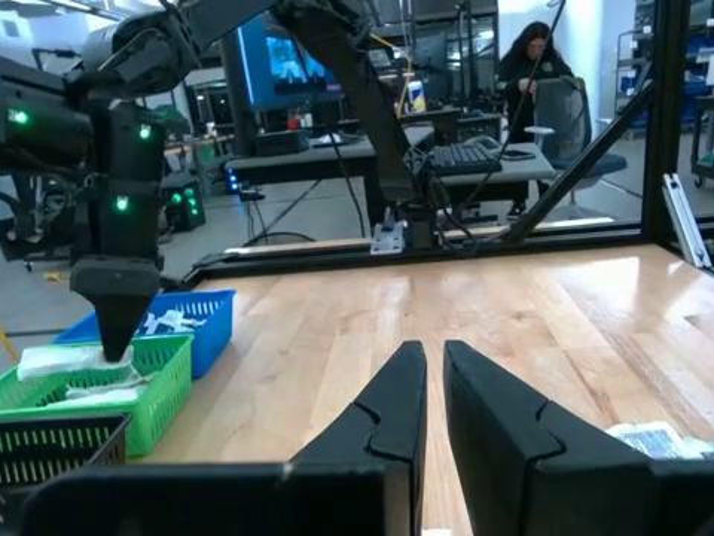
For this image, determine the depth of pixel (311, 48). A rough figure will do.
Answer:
Around 57 centimeters.
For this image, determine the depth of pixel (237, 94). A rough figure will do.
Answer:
Around 114 centimeters.
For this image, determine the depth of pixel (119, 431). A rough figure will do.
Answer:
Around 33 centimeters.
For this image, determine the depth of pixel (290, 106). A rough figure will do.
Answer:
Around 125 centimeters.
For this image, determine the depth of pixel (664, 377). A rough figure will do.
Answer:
Around 39 centimeters.
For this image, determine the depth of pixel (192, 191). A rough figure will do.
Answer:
Around 480 centimeters.
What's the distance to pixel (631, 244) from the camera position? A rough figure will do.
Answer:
It's 72 centimeters away.
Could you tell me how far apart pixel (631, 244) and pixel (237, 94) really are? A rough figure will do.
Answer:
Looks like 89 centimeters.
